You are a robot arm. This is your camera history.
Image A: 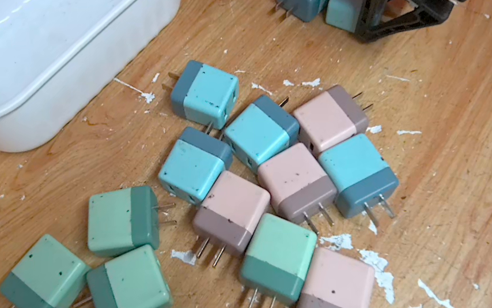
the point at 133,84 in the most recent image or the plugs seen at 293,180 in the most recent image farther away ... point at 133,84 in the most recent image
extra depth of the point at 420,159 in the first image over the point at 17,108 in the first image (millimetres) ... 50
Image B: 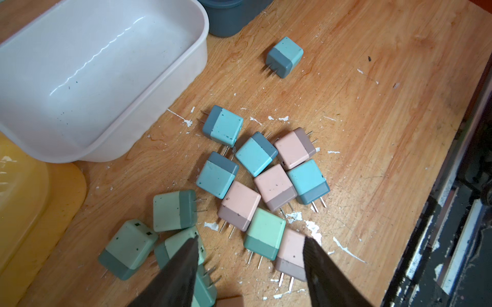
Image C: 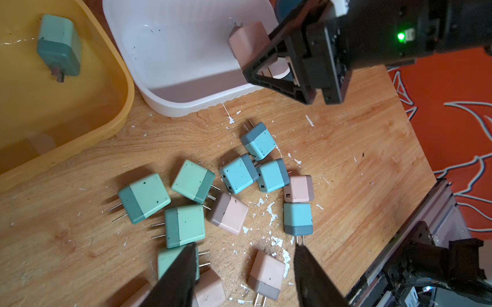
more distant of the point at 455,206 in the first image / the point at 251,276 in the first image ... point at 455,206 in the first image
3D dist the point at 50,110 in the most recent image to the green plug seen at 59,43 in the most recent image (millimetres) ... 71
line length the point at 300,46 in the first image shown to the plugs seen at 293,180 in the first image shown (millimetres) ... 143
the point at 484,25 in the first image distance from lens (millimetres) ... 375
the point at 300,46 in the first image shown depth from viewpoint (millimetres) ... 368
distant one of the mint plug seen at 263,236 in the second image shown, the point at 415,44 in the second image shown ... point at 415,44 in the second image shown
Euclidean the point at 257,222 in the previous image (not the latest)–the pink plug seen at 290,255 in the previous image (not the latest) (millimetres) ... 52
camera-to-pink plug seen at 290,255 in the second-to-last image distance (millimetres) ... 202
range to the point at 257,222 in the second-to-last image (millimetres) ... 207
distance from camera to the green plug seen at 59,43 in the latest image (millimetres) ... 196
